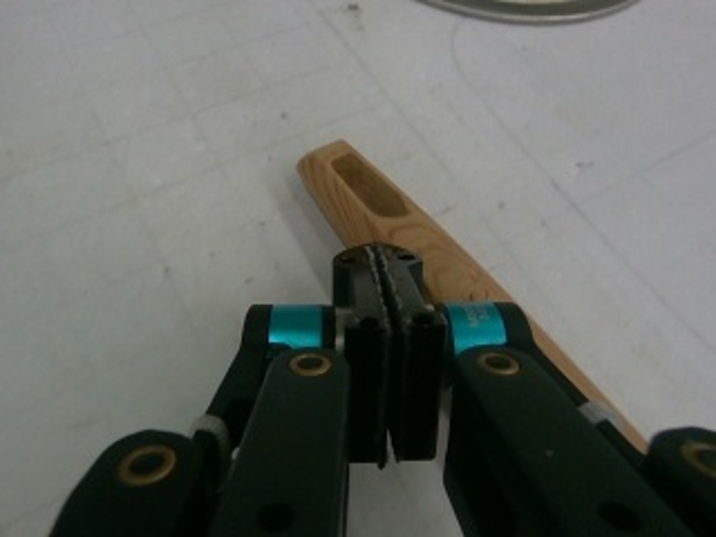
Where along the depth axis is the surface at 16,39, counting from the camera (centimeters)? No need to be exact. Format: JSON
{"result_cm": 14}
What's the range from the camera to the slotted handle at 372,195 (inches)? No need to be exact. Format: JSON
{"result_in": 4}
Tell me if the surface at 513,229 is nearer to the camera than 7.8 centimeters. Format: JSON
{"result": false}
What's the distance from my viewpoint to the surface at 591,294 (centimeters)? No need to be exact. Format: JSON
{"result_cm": 13}
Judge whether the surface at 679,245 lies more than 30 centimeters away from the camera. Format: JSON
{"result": false}
